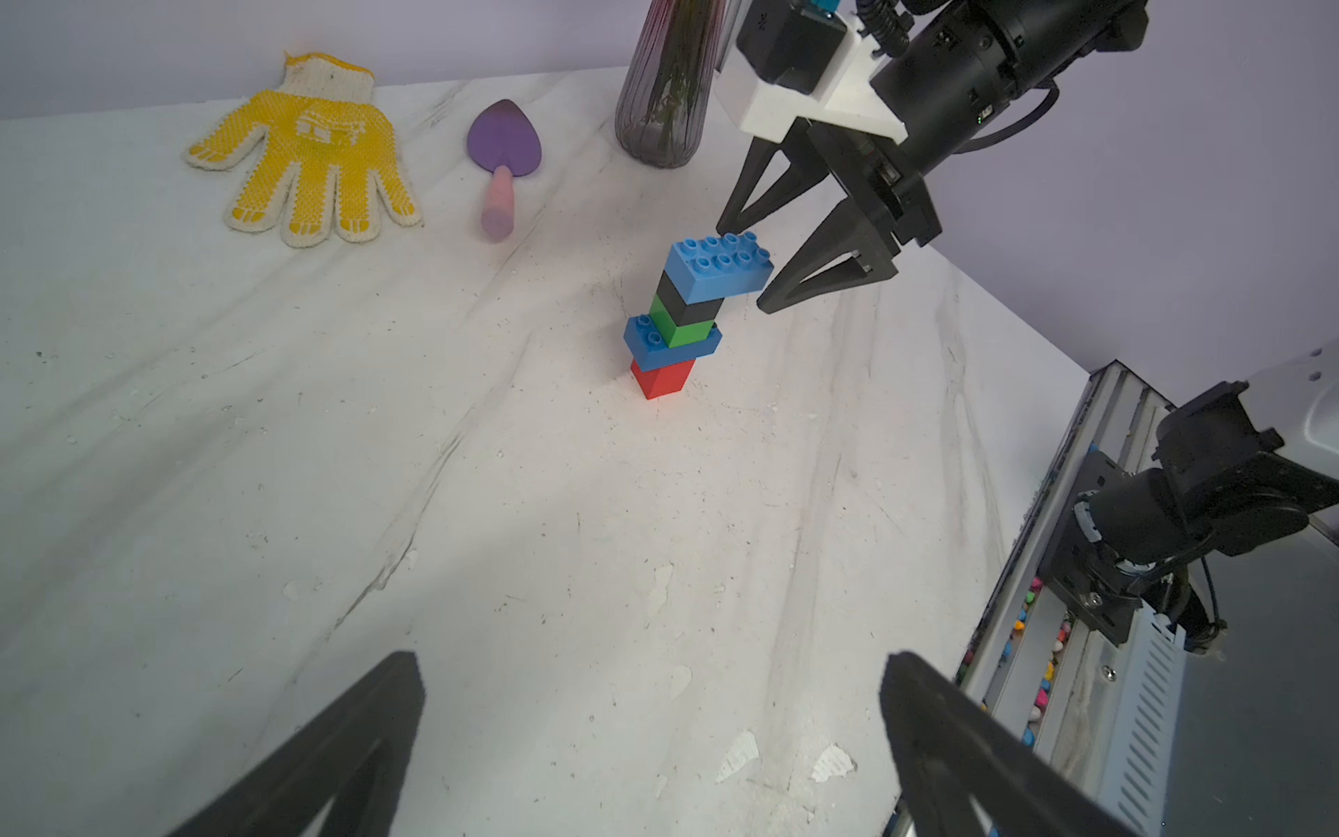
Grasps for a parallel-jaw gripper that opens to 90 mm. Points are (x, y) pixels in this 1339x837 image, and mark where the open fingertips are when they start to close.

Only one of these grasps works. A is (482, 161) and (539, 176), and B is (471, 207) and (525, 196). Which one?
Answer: B

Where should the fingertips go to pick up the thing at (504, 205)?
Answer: [[474, 206], [523, 213]]

